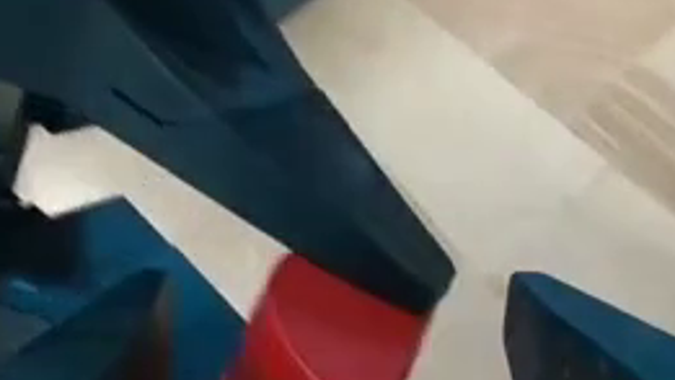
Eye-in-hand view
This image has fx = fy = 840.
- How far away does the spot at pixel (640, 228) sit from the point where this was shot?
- About 8.7 inches.
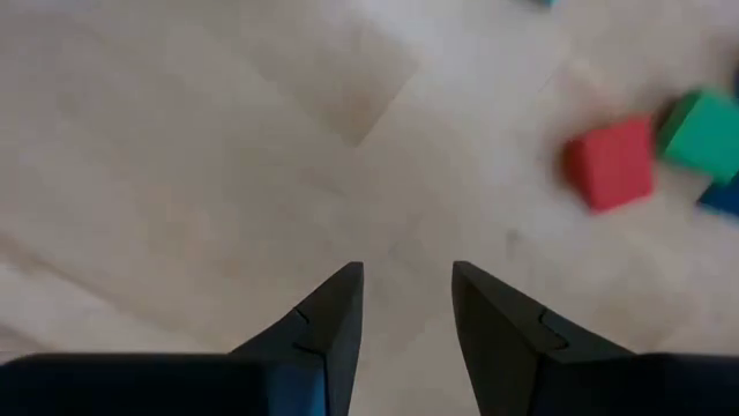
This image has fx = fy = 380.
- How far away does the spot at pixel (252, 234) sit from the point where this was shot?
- About 7.4 inches.
